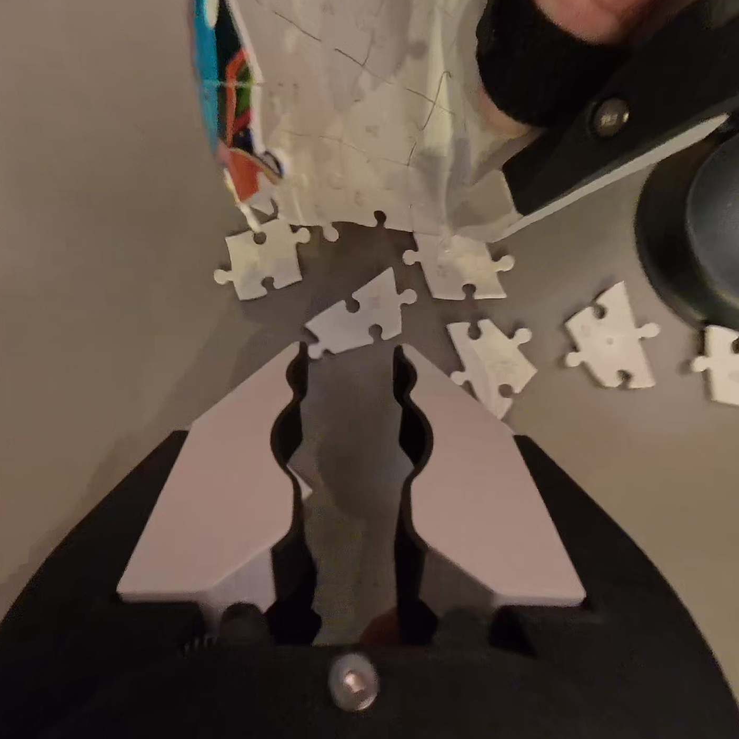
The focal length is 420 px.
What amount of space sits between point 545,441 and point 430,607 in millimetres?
104

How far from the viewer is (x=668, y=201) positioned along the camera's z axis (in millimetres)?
166

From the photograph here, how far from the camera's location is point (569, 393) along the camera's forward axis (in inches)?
6.43

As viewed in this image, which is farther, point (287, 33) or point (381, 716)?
point (287, 33)

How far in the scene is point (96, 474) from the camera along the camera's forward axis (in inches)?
6.37

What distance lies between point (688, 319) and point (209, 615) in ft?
0.608

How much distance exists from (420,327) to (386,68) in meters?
0.091

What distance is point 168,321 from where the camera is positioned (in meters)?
0.171

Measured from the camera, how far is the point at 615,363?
0.163m

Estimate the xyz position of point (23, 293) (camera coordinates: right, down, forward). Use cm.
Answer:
(-14.5, -3.1, 17.3)

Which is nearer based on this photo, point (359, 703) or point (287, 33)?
point (359, 703)

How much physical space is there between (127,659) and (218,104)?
0.285 ft

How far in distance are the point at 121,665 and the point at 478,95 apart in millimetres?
134

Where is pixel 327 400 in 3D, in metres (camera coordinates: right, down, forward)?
(-0.017, 0.013, 0.165)

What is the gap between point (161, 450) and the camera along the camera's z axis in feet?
0.281

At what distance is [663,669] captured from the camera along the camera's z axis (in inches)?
2.14

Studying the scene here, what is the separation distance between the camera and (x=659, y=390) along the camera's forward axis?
0.535ft

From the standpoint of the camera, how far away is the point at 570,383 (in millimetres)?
164

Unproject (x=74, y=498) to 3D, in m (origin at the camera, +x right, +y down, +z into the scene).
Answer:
(-0.117, 0.052, 0.160)

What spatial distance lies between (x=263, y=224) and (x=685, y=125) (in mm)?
138
